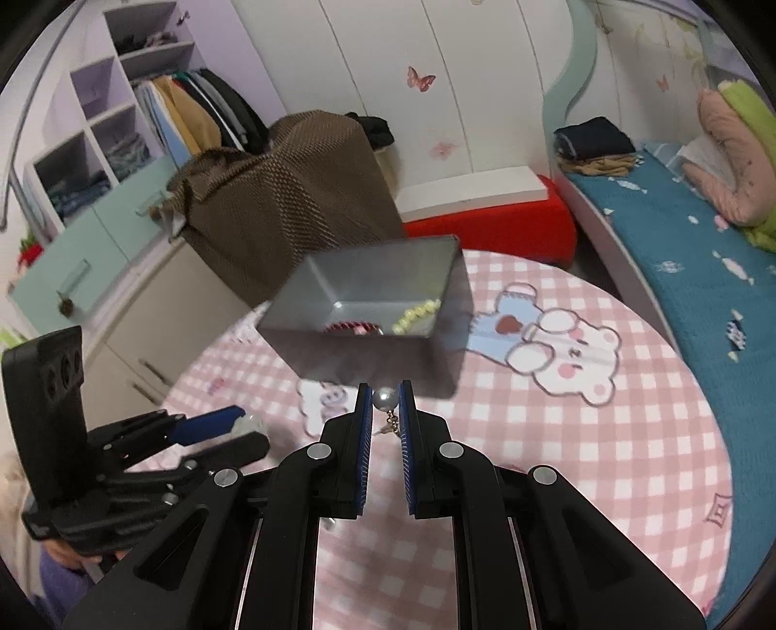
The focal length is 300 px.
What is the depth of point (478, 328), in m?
0.231
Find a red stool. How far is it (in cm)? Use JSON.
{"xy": [537, 230], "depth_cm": 103.7}
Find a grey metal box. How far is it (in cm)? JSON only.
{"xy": [370, 283], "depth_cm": 27.4}
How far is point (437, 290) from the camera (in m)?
0.254
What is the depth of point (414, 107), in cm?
106.8
